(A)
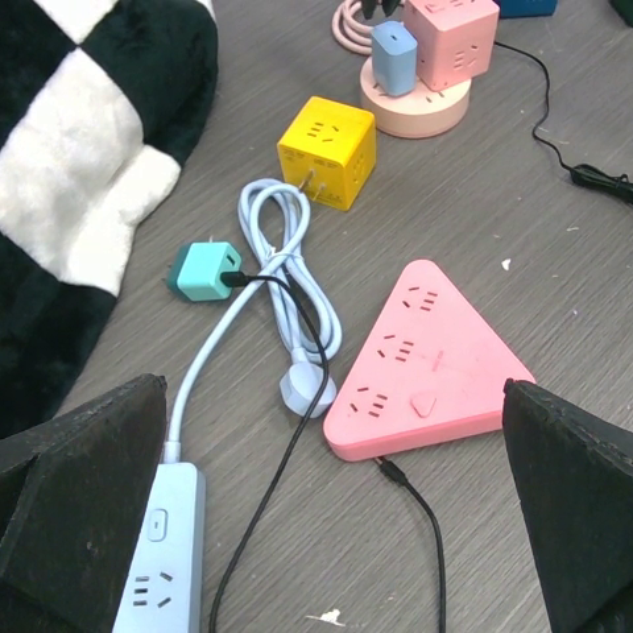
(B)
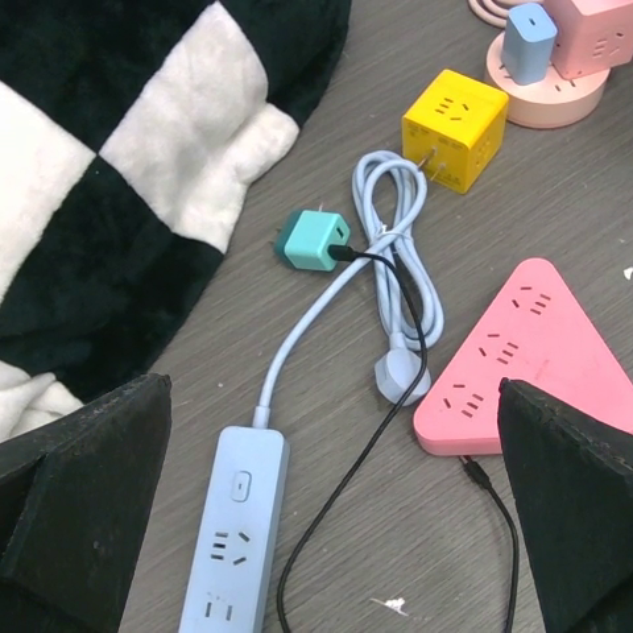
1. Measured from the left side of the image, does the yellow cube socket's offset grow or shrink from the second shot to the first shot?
shrink
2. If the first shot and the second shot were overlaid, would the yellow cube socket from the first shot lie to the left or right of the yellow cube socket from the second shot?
left
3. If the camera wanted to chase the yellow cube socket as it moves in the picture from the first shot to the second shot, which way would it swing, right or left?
right
